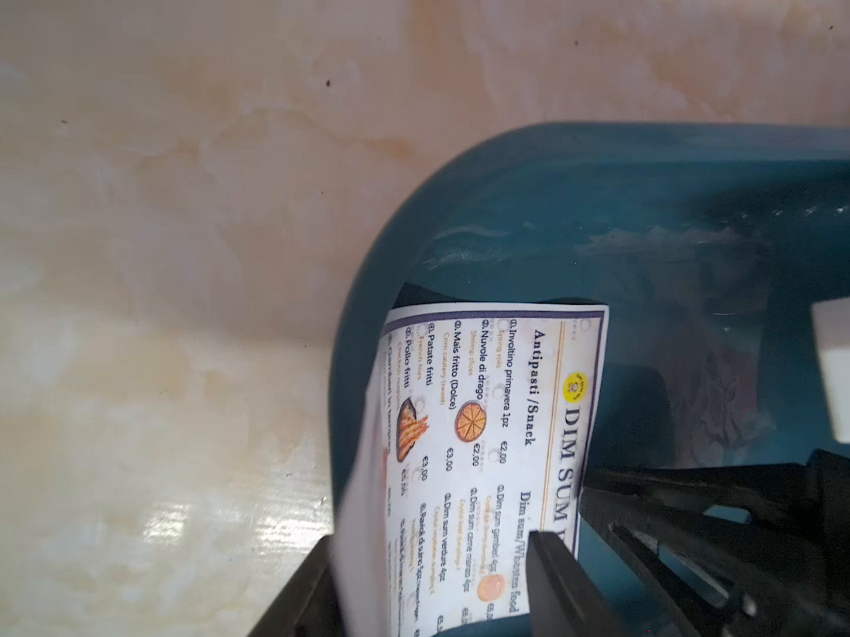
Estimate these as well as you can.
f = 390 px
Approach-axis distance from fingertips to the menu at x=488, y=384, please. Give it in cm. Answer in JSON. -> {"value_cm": 7.1}
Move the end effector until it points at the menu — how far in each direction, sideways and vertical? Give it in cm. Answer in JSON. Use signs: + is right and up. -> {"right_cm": 2.1, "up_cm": 0.1}
